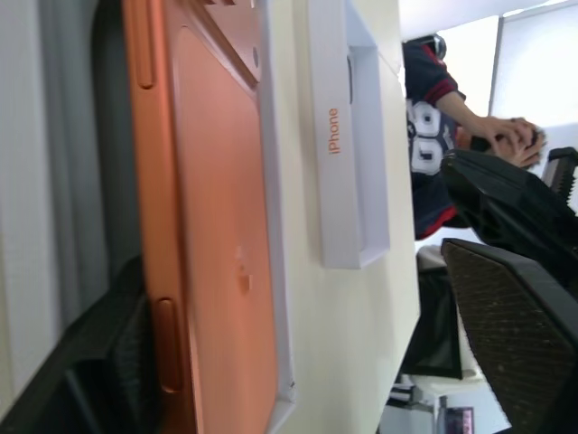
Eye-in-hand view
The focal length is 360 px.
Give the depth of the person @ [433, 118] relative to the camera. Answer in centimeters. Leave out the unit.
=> 96.6
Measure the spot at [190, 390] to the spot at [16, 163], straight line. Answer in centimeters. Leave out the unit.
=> 5.8
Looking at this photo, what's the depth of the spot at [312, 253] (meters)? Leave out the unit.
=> 0.238
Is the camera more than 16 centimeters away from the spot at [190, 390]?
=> no
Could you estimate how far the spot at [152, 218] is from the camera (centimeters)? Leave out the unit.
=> 6.6
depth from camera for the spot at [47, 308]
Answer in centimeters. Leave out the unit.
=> 7.6
